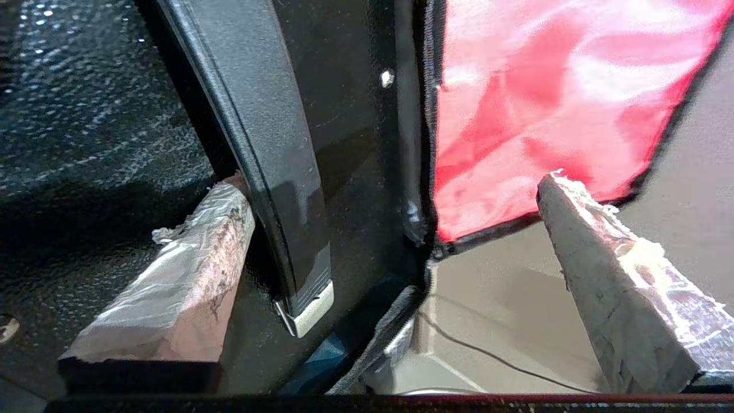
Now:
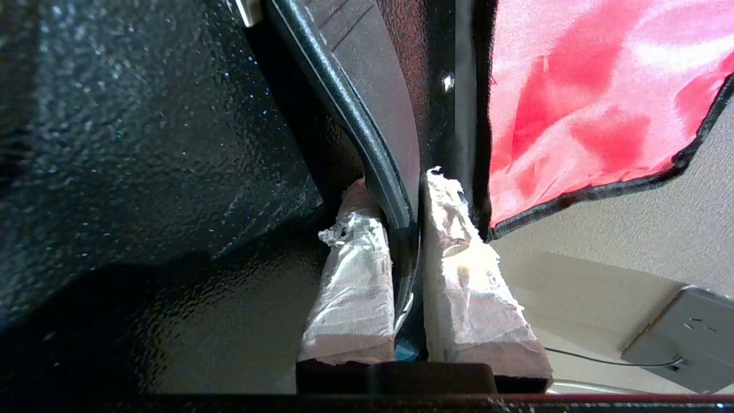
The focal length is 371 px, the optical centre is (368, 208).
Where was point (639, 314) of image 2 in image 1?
hidden
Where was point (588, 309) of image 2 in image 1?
[564, 333]
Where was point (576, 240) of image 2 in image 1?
[552, 258]
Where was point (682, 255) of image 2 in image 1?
hidden
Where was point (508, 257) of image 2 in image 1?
[488, 272]
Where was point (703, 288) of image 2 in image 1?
hidden
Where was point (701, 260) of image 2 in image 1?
hidden
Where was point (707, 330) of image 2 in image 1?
hidden
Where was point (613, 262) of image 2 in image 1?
hidden
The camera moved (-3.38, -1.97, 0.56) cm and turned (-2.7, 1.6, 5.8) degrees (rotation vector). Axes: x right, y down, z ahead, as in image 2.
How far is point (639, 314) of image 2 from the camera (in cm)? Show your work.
In image 1: hidden, so can't triangulate
Depth by eye ≈ 42.1 cm
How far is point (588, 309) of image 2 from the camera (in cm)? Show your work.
In image 1: (564, 333)
Lens distortion: small
Without the rotation = (564, 333) rotated by (2.7, -1.6, -5.8) degrees = (559, 293)
Shift in x = 559 - 588 = -29 px
Pixels from centre = 559 - 368 = 191 px
Depth = (focal length · move right - pixels from centre · move ahead) / shift = (371 · (-3.38) - 191 · 0.56) / (-29) = (-1253.98 - 106.96) / (-29) = -1360.94 / (-29) = 46.9 cm
